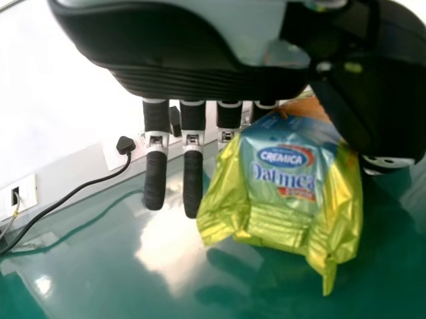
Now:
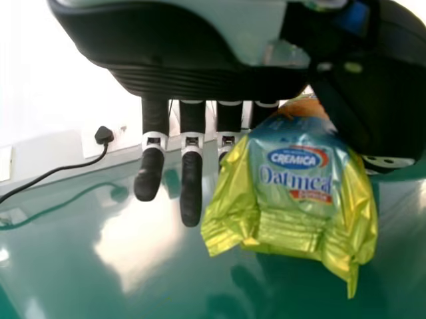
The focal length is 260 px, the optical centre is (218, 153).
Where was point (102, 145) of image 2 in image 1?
[125, 155]
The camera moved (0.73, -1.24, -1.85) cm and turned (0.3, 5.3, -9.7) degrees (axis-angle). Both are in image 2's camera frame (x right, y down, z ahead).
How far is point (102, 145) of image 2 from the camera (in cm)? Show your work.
Same point in image 1: (125, 155)
Lens distortion: too large to triangulate
Depth ~ 50.1 cm
